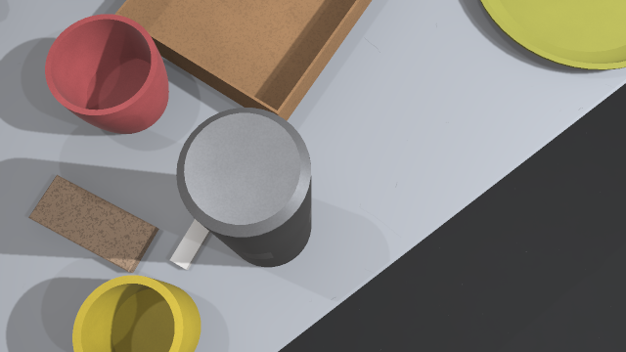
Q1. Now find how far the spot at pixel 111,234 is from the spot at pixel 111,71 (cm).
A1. 11.1 cm

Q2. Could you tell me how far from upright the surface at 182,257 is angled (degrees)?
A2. 90 deg

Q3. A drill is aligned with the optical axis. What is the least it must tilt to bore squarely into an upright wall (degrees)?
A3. 75 deg

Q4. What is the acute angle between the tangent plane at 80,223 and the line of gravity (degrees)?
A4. 90 deg

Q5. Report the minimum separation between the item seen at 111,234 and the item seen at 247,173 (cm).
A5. 4.3 cm

